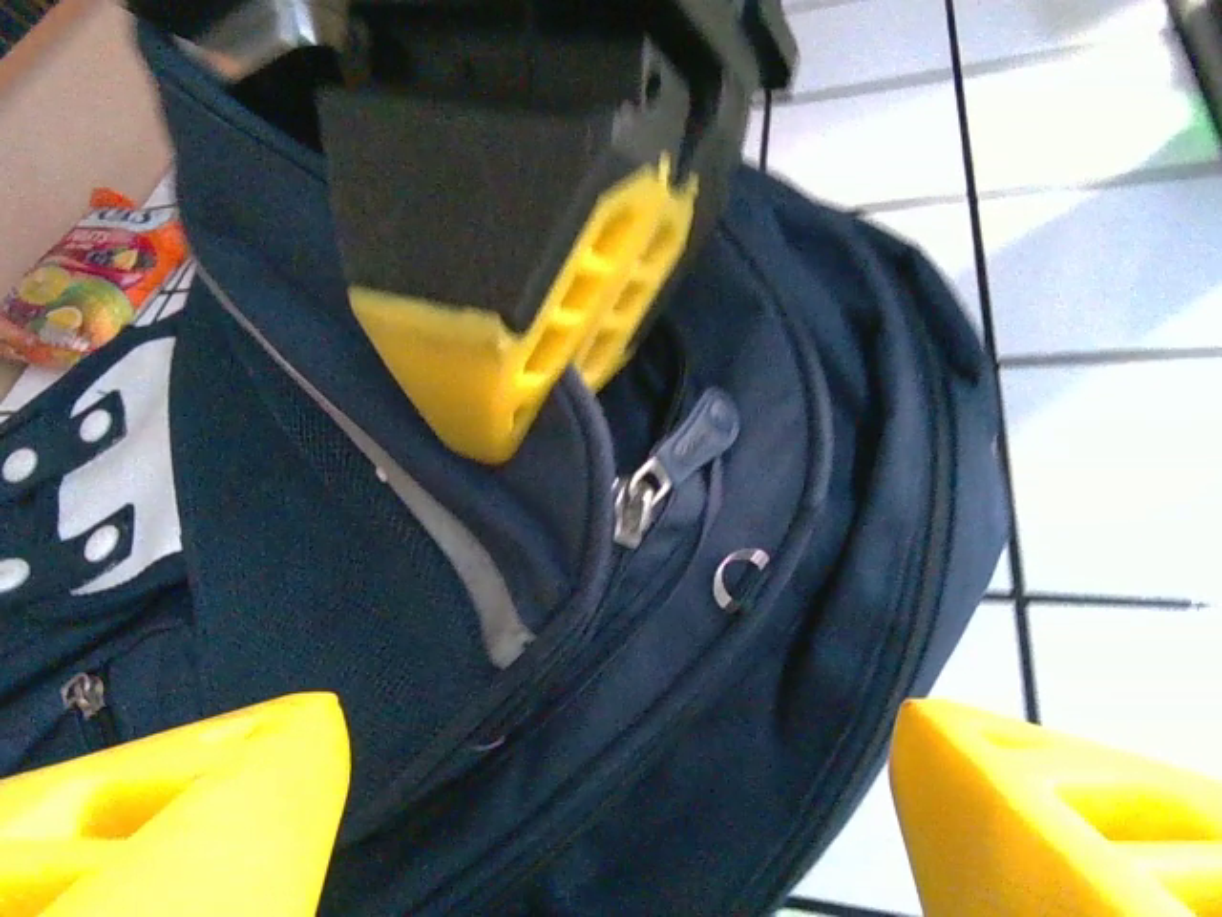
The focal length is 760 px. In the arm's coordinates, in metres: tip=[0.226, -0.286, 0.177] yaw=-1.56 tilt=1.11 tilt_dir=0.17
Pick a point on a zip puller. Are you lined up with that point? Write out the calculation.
Zip puller: pixel (707, 434)
Where the gripper would land if lowered straight down: (782, 892)
Gap right in the picture: about 0.008 m, after correcting for the viewing angle (in raw pixels, the point is left of the landing spot)
Gap up in the picture: about 0.084 m
Picture right, in the arm's axes = (cos(yaw), sin(yaw)) = (cos(-1.56), sin(-1.56)) = (0.011, -1.000)
Picture up, in the arm's axes = (-sin(yaw), cos(yaw)) = (1.000, 0.011)
Move = gap right * picture right + gap up * picture up = 0.008 * (0.011, -1.000) + 0.084 * (1.000, 0.011) = (0.084, -0.007) m
New position = tip + move = (0.226, -0.286) + (0.084, -0.007) = (0.310, -0.293) m
Length of the move = sqrt(0.084^2 + (-0.007)^2) = 0.084 m
Lined up (within 0.02 m)? 0.084 >= 0.02, so no
